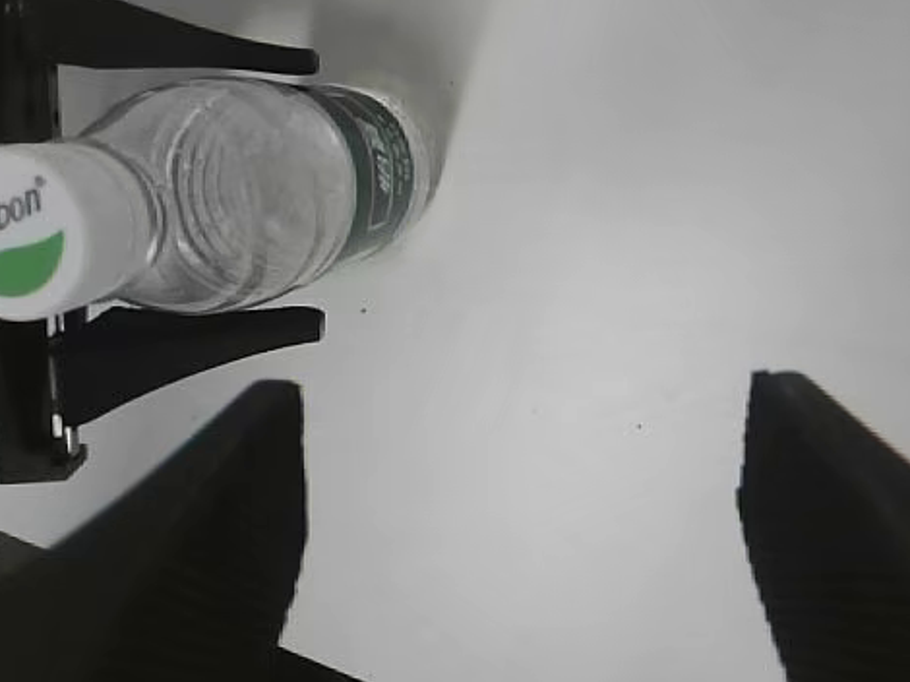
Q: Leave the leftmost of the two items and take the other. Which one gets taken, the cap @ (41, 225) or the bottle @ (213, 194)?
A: The bottle.
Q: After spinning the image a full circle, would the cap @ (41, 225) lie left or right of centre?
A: Left.
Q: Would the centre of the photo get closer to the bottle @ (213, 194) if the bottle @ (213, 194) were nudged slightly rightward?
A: Yes.
